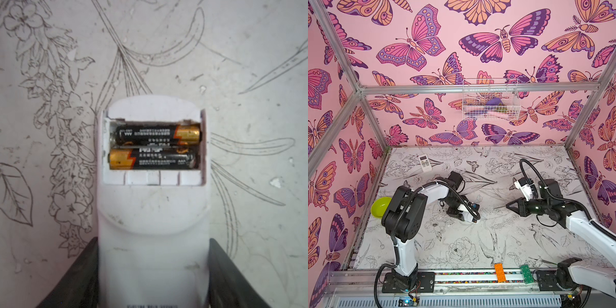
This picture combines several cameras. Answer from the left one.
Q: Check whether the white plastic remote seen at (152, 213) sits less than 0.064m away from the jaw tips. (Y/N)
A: Y.
